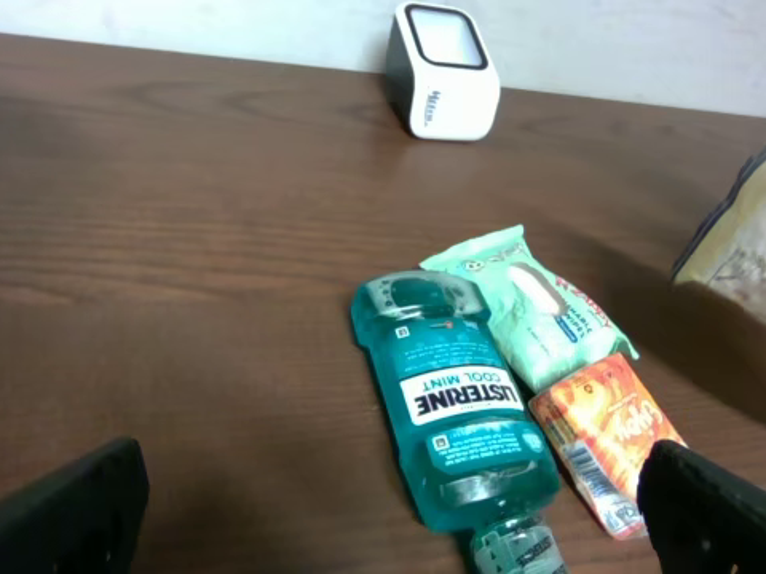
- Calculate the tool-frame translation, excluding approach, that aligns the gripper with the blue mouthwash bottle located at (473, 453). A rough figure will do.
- Right 3 cm; down 8 cm.
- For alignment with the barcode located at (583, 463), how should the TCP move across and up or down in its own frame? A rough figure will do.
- Right 9 cm; down 11 cm.
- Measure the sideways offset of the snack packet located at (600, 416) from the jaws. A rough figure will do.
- Right 10 cm.
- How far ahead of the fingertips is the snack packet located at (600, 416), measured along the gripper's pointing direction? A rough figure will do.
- 12 cm.
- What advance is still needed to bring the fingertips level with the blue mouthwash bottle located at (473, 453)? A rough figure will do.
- 9 cm.
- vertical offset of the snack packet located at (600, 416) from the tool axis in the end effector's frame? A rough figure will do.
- Down 9 cm.
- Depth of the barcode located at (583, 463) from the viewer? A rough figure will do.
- 24 cm.
